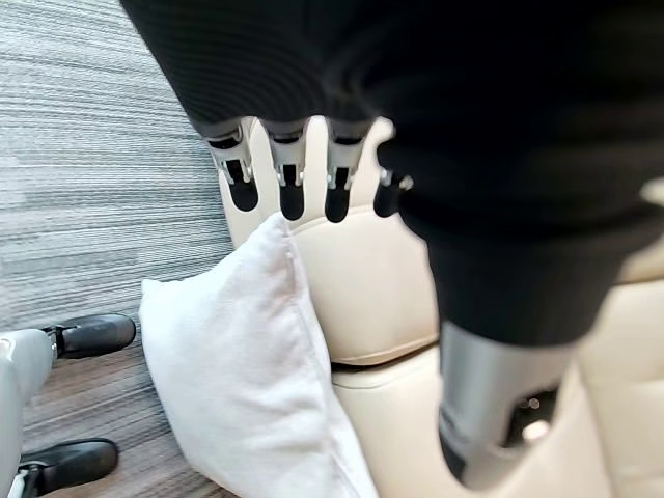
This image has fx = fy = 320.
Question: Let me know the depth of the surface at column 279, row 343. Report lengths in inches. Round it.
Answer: 14 in

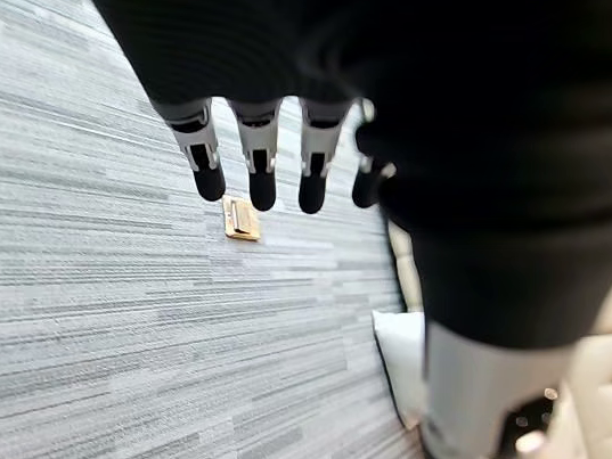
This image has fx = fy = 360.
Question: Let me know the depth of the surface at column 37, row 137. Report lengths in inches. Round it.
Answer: 25 in

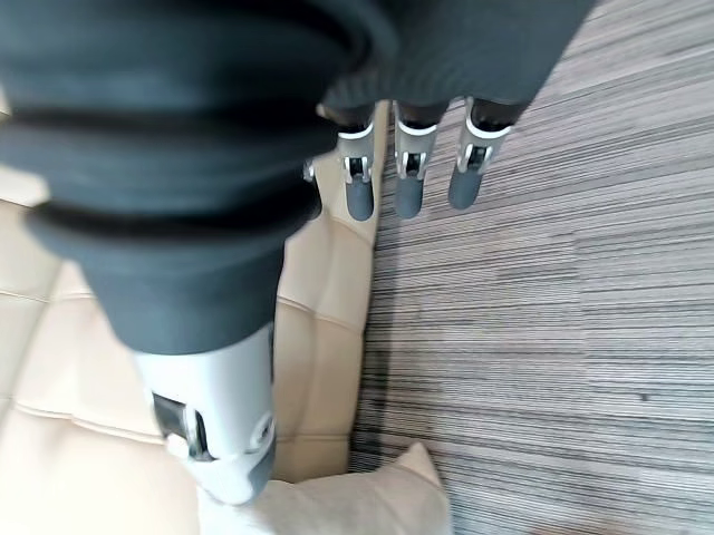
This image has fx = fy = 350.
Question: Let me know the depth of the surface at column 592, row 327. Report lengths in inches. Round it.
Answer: 22 in

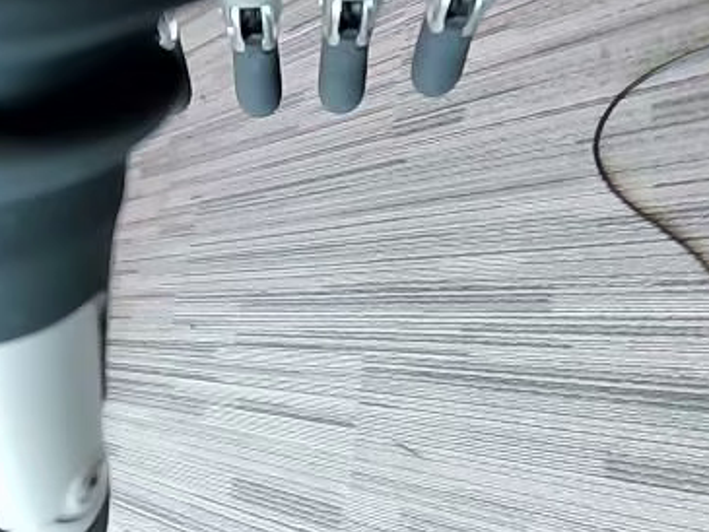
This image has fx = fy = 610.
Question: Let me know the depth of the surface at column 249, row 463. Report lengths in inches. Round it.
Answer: 35 in

